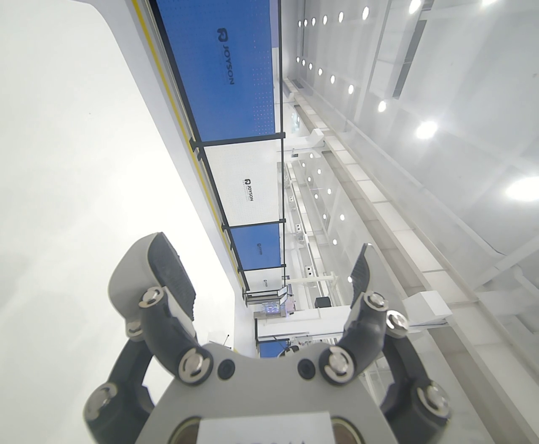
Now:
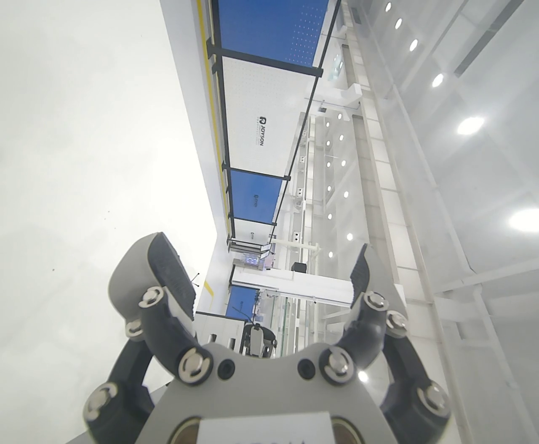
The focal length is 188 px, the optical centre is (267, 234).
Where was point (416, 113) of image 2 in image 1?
[375, 134]
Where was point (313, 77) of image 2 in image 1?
[279, 139]
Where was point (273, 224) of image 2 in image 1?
[283, 266]
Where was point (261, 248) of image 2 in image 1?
[278, 293]
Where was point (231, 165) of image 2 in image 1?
[230, 224]
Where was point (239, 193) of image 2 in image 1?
[243, 246]
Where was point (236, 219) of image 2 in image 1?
[246, 272]
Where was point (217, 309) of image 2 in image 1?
hidden
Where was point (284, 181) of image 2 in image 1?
[281, 224]
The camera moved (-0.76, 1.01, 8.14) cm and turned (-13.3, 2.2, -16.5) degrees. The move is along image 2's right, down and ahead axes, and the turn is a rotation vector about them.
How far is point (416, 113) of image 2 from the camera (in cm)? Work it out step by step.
Match in image 1: (375, 134)
Lens distortion: small
Without the rotation = (375, 134) rotated by (13.3, -2.2, 16.5) degrees = (414, 115)
Disparity in x = 414 − 416 = -2 px, too small to triangulate
Estimated depth ≈ 393.0 cm
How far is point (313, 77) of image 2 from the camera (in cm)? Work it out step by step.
Match in image 1: (279, 139)
Lens distortion: small
Without the rotation = (279, 139) rotated by (13.3, -2.2, 16.5) degrees = (311, 85)
Disparity in y = 85 − 77 = 8 px, too small to triangulate
Estimated depth ≈ 183.4 cm
